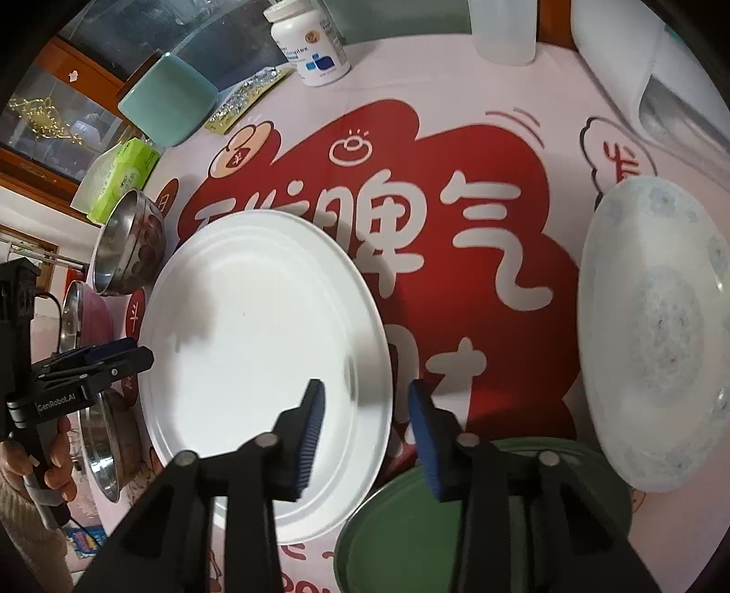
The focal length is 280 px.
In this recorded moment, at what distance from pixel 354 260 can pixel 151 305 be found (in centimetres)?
18.8

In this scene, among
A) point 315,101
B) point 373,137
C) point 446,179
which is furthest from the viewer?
point 315,101

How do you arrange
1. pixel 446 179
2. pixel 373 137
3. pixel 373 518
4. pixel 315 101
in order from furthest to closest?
pixel 315 101 → pixel 373 137 → pixel 446 179 → pixel 373 518

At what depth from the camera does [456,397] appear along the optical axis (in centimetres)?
13.1

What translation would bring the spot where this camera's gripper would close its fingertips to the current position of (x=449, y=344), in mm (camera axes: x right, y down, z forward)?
(41, -21, 7)

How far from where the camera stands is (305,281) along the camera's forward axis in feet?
0.513

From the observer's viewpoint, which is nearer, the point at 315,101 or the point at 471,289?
the point at 471,289

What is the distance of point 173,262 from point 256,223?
0.300 ft

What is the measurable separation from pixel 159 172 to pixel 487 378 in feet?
1.456

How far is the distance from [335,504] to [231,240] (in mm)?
181

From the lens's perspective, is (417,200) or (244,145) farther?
(244,145)

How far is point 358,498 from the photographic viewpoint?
0.389ft

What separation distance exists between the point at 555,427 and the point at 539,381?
0.028 metres

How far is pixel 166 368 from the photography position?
0.637ft

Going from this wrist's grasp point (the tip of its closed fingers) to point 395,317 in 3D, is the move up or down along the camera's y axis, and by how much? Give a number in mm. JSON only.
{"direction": "up", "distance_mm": 35}

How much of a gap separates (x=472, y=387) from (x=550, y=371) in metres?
0.043

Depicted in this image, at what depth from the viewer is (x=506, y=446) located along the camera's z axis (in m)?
0.102

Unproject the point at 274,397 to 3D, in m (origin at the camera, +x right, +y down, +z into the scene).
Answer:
(-0.056, 0.051, 0.159)

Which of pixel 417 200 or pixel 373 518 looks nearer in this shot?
pixel 373 518

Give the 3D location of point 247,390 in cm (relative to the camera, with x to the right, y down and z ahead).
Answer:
(-7.7, 5.0, 16.6)

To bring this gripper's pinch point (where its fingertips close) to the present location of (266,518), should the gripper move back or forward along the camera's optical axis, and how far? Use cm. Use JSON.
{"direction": "back", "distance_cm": 8.1}

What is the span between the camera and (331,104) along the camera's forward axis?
19.1 cm

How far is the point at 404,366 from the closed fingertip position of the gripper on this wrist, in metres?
0.024

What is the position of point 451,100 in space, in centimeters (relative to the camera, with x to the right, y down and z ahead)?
(6.4, -16.2, 15.8)

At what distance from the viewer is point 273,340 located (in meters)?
0.164

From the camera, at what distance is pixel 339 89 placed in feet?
0.632

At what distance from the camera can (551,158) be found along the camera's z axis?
131 mm
